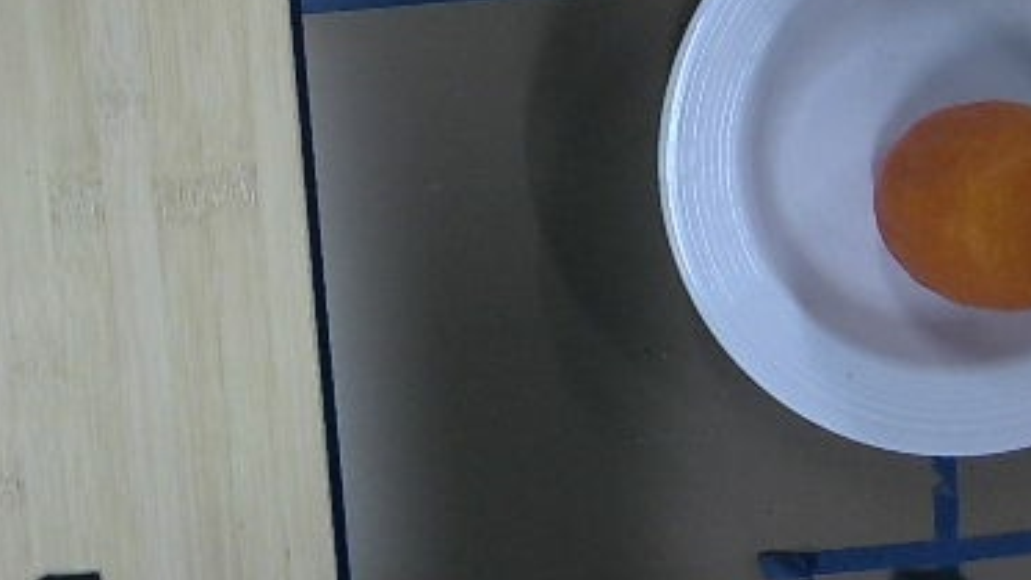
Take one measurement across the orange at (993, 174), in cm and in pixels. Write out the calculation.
True size ≈ 7.0 cm
Edges: (993, 103), (993, 307)
Apparent size = 307 - 103 = 204 px
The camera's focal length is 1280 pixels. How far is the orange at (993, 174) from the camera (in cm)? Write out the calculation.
Depth = focal length * true size / apparent size = 1280 * 7.0 / 204 = 43.9 cm
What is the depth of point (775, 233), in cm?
47.3
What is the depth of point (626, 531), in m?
0.503
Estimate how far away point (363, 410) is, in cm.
49.5
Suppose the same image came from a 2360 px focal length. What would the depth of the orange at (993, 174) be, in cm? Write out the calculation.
Depth = focal length * true size / apparent size = 2360 * 7.0 / 204 = 81.0 cm
